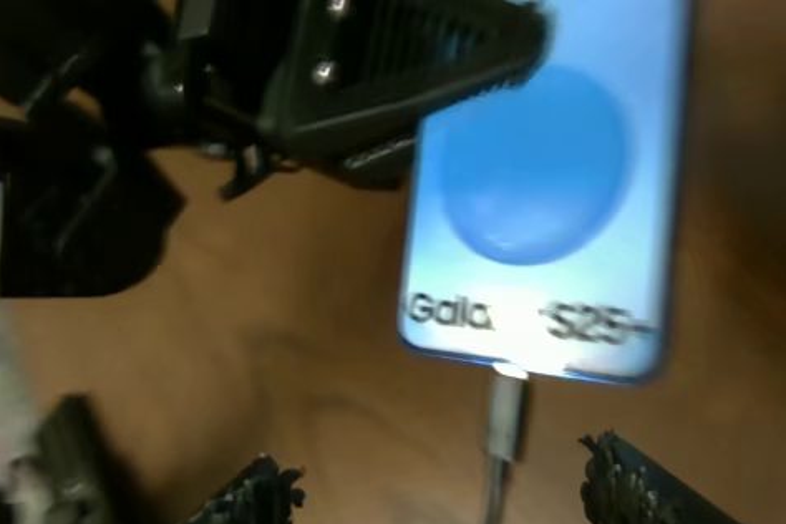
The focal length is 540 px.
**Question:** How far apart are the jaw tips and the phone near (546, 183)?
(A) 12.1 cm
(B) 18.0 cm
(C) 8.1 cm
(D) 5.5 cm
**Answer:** C

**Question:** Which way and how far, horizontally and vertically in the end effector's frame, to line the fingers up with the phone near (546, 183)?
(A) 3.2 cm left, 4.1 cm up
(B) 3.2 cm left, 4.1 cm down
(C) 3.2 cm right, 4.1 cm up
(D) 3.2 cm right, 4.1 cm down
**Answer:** C

